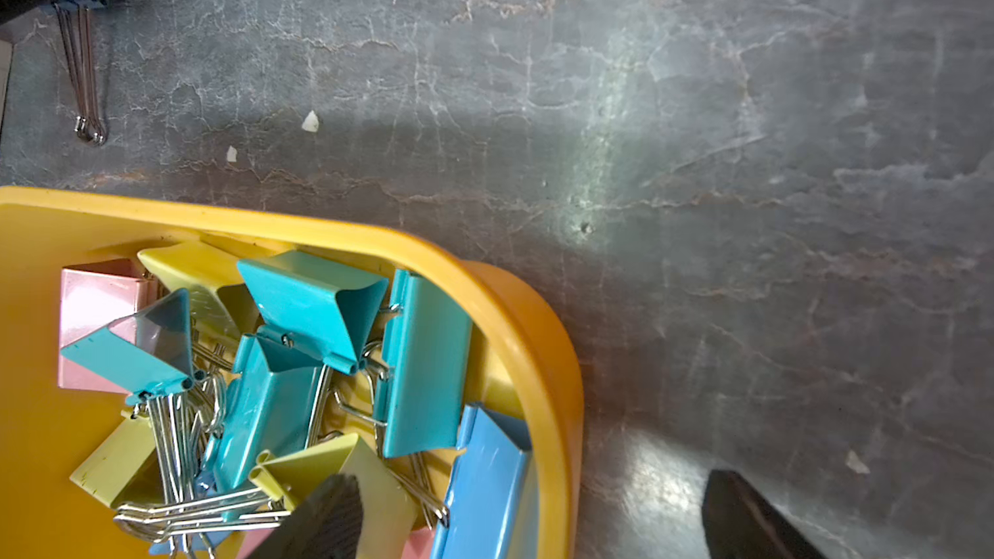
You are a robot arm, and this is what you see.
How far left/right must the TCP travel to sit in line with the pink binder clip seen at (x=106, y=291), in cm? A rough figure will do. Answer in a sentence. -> Compared with the fingertips, the pink binder clip seen at (x=106, y=291) sits off to the side by 17 centimeters left.
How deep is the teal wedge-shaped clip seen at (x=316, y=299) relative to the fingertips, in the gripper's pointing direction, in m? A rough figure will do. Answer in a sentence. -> The forward offset of the teal wedge-shaped clip seen at (x=316, y=299) from the gripper's fingertips along the tool axis is 0.06 meters.
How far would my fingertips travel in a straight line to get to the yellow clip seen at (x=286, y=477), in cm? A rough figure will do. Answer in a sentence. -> The yellow clip seen at (x=286, y=477) is located 8 centimeters from the end effector's fingertips.
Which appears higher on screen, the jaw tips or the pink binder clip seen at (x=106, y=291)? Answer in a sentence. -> The pink binder clip seen at (x=106, y=291) is higher in the photo.
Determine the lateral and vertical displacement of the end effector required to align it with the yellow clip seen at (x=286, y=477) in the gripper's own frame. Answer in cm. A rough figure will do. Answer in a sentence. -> The sideways and vertical offset from the gripper's axis to the yellow clip seen at (x=286, y=477) is 7 centimeters left and 3 centimeters down.
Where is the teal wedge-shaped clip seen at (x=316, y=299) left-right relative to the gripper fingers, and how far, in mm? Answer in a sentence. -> The left/right gap between the gripper fingers and the teal wedge-shaped clip seen at (x=316, y=299) measures 70 millimeters left.
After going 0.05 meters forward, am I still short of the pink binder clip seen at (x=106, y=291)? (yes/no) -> yes
